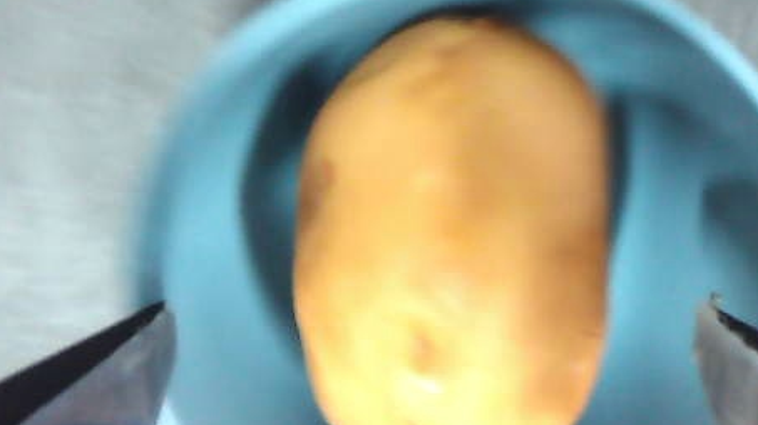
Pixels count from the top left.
Query: I'd like to know the vertical offset, gripper frame, from my fingers' line to the potato near <452, 238>. Measure in cm.
Result: Up: 1.2 centimetres
Query: What's the forward offset of the blue bowl near <737, 213> from the fingertips along the tool axis? Measure in cm.
Result: 2.3 centimetres
Query: What direction, left or right, puts the gripper in line with the blue bowl near <737, 213>?
Result: Right
